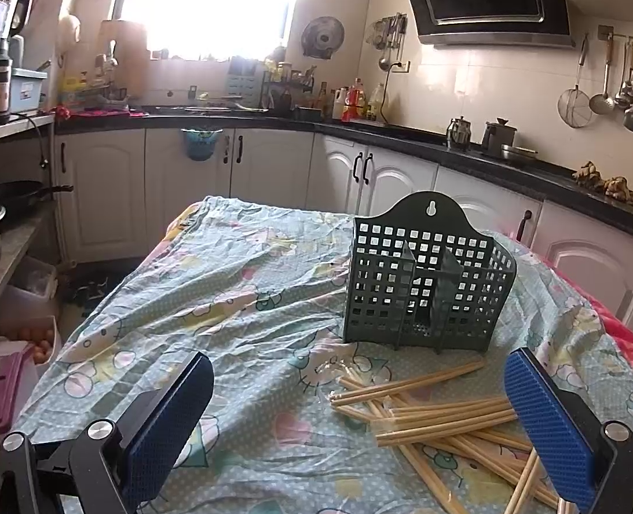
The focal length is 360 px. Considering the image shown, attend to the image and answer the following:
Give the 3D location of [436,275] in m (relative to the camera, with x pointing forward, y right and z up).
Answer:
(0.341, 0.119, -0.018)

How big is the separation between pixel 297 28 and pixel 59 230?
1767 mm

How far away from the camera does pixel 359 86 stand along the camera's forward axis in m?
1.876

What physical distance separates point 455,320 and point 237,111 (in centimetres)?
161.1

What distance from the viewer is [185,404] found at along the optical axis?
87mm

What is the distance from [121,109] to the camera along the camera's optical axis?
4.459ft

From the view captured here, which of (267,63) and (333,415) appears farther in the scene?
(267,63)

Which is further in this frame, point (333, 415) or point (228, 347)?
point (228, 347)

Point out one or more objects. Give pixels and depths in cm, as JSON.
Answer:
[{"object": "dark green perforated utensil basket", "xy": [427, 283], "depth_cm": 36.3}, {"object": "black counter", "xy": [615, 205], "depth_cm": 59.5}, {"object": "light blue cartoon-print cloth", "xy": [215, 309], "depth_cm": 40.3}]

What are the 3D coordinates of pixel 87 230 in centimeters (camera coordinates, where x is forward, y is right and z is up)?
(135.2, -102.3, 11.7)

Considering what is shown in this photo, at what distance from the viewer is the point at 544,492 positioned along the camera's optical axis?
0.190 metres

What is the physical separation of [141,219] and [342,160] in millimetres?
941

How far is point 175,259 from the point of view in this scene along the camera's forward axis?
516 mm

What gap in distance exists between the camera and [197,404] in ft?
0.307

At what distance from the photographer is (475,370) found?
342 millimetres

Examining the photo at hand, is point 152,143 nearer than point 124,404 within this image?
No

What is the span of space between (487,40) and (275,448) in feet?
5.686

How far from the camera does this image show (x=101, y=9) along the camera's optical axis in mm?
1331
